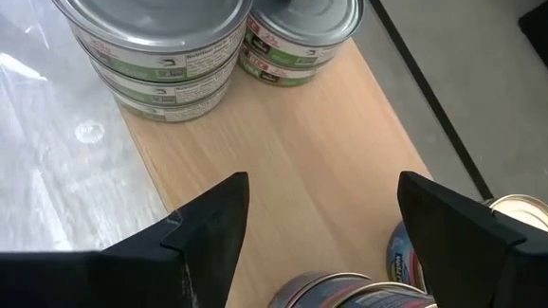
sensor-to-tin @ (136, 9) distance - 130mm
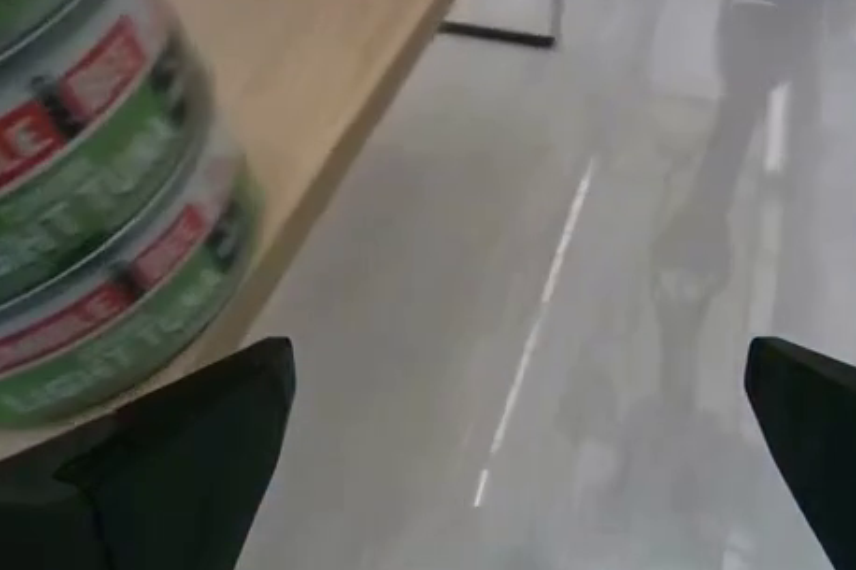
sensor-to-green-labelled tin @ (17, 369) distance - 106mm
